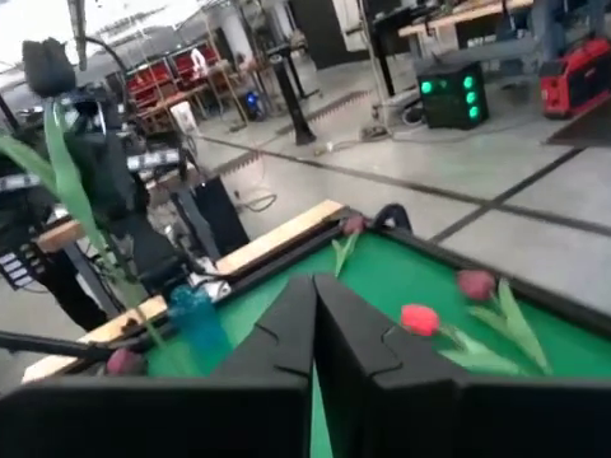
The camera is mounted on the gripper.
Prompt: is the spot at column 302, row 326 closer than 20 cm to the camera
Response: Yes

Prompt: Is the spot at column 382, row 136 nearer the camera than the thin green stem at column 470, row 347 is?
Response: No

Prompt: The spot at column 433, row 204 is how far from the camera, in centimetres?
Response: 255.2 cm

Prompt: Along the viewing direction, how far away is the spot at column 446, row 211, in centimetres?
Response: 242.6 cm

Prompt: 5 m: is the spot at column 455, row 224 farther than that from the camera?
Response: No

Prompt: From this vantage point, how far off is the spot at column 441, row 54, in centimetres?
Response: 350.5 cm

